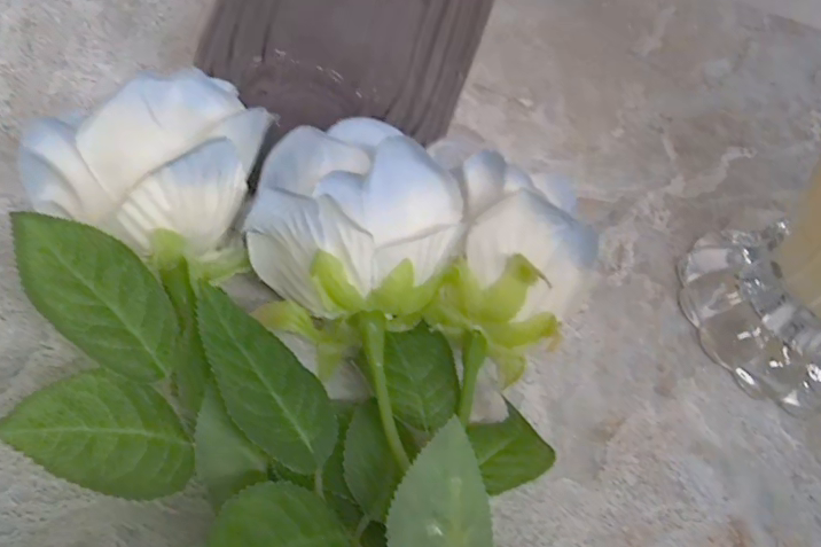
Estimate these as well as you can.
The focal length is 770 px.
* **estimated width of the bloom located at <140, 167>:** 5.6 cm.
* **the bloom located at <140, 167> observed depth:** 22.1 cm.
